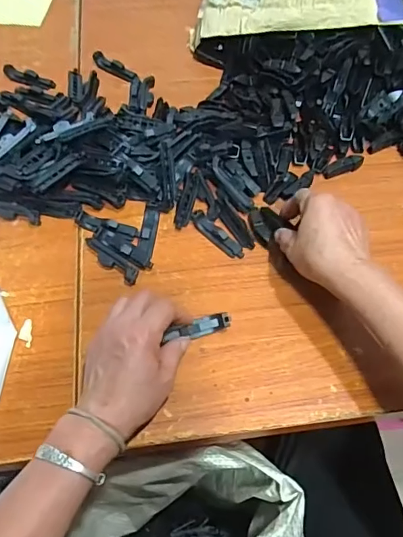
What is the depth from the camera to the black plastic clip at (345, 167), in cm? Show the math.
Opposite edges: (322, 172), (363, 160)
Real span across the line of sight ≈ 5.4 cm
Span in the image = √((363 - 322)² + (172 - 160)²) = 43 px
Focal length ≈ 460 px
Depth = focal length · real span / span in the image = 460 · 5.4 / 43 = 57.8 cm
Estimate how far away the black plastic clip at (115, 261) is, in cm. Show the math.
Opposite edges: (85, 241), (136, 279)
Real span across the line of sight ≈ 6.8 cm
Span in the image = √((136 - 85)² + (279 - 241)²) = 64 px
Depth = focal length · real span / span in the image = 460 · 6.8 / 64 = 48.9 cm
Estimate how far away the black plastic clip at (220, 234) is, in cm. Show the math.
Opposite edges: (192, 214), (242, 257)
Real span across the line of sight ≈ 7.4 cm
Span in the image = √((242 - 192)² + (257 - 214)²) = 66 px
Depth = focal length · real span / span in the image = 460 · 7.4 / 66 = 51.6 cm
